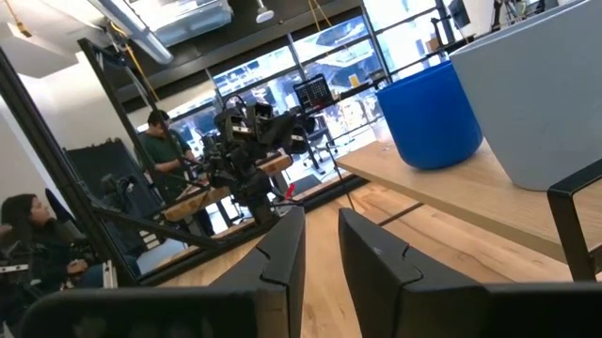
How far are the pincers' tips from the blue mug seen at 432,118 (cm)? 20.7 cm.
